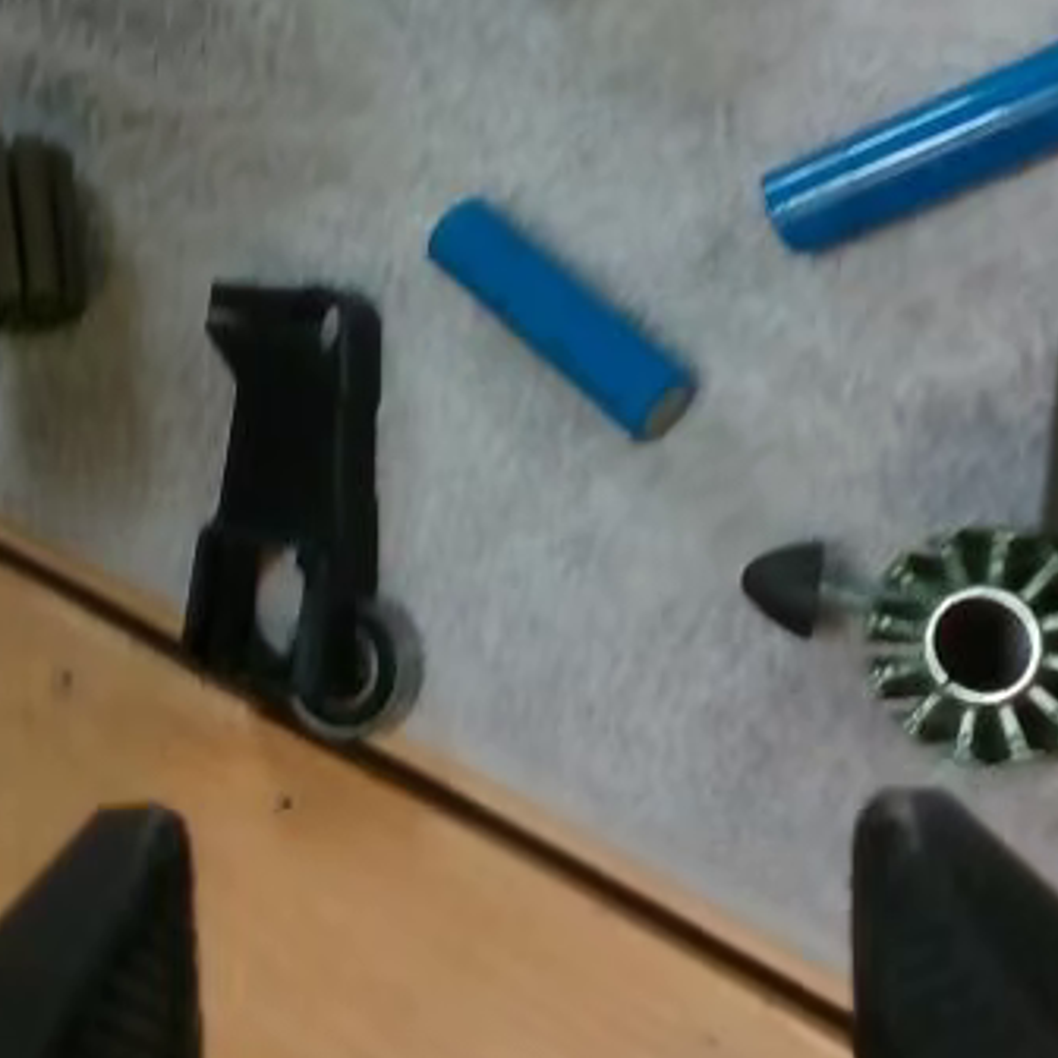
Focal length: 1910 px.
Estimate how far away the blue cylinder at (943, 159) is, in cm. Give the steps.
Real size ≈ 1.8 cm
Edges: (919, 104), (959, 193)
Size in the image = √((959 − 919)² + (193 − 104)²) = 98 px
Depth = focal length × real size / size in the image = 1910 × 1.8 / 98 = 35.1 cm
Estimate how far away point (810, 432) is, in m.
0.379
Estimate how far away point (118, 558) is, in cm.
46.4
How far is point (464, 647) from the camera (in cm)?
41.3
